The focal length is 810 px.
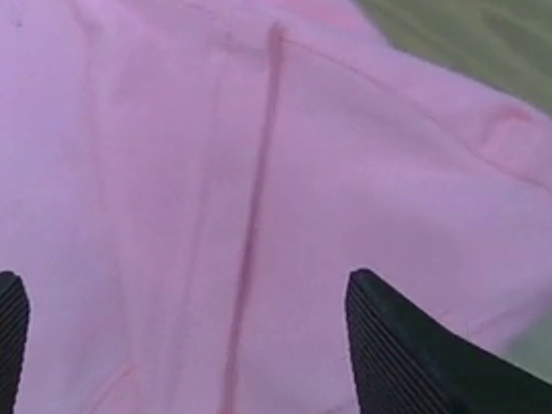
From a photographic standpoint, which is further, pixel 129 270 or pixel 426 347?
pixel 129 270

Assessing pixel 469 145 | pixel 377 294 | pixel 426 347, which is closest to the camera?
pixel 426 347

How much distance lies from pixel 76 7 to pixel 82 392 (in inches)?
5.37

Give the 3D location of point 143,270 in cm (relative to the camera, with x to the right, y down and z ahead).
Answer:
(-4.6, 2.2, 27.8)

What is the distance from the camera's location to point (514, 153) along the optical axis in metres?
0.26

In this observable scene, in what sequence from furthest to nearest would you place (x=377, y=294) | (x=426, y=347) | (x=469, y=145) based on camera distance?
(x=469, y=145) → (x=377, y=294) → (x=426, y=347)

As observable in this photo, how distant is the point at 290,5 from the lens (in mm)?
271

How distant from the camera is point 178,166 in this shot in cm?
27.7

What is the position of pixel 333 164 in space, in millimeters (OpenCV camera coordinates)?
(19, -14, 271)

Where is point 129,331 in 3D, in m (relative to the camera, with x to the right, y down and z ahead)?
(-0.051, 0.043, 0.279)

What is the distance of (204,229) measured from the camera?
276mm

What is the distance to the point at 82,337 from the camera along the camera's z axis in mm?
281

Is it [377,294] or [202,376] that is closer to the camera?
[377,294]

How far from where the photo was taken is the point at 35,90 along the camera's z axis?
0.28m

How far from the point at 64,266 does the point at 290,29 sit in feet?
0.37

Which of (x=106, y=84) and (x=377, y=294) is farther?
(x=106, y=84)

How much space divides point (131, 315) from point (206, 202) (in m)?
0.05

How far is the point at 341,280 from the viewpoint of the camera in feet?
0.89

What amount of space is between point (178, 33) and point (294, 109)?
0.05 meters

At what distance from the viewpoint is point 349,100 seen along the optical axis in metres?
0.27

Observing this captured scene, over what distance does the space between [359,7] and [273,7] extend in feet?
0.09

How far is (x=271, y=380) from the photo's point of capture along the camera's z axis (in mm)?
273

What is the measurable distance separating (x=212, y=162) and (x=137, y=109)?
3.3 cm
